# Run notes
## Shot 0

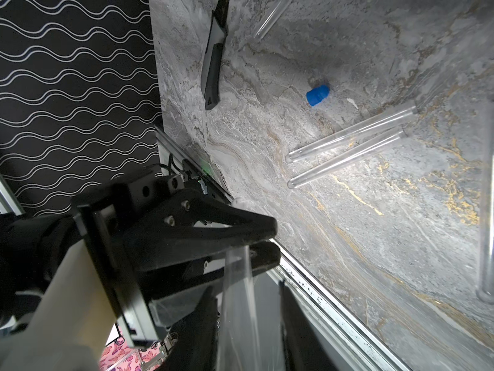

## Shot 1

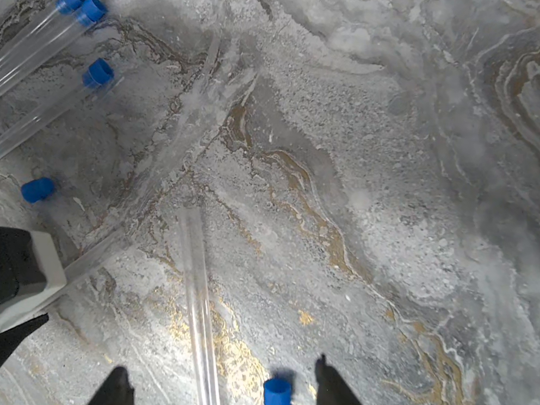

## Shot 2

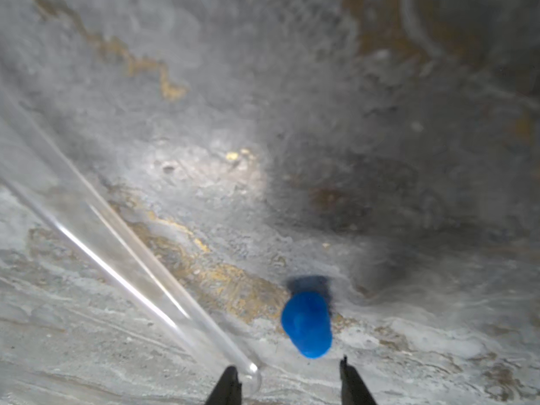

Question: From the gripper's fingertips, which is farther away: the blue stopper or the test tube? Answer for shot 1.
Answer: test tube

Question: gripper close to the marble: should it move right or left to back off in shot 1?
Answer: left

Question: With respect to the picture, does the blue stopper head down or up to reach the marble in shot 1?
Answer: up

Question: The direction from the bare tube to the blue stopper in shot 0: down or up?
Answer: up

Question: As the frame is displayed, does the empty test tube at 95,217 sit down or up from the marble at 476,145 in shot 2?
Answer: down

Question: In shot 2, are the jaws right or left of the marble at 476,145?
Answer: left

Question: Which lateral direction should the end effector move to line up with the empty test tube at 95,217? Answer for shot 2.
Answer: left

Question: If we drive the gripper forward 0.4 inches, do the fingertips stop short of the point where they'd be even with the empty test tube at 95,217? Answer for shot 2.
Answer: Yes

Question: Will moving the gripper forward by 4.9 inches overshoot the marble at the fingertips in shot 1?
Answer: No

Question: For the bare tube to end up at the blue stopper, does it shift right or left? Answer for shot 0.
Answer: left

